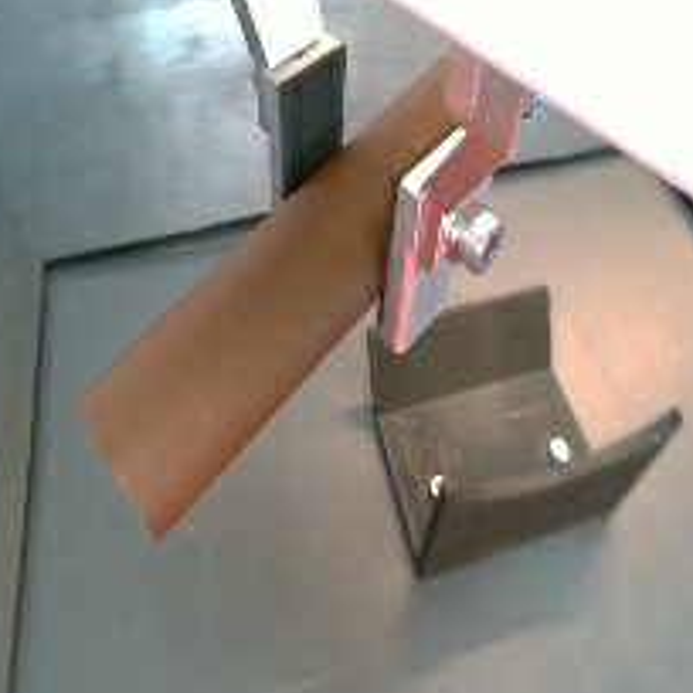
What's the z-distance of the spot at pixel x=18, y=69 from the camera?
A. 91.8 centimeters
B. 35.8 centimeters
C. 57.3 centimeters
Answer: B.
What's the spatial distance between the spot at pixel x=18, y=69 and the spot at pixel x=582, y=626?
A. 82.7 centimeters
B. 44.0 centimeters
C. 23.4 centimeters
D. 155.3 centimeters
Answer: B.
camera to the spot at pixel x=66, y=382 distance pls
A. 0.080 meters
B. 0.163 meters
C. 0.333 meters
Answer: C.
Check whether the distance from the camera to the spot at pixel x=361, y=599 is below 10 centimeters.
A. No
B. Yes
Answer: A.
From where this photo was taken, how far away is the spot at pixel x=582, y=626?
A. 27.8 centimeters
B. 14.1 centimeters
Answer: A.
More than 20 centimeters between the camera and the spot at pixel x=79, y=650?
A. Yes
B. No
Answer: A.
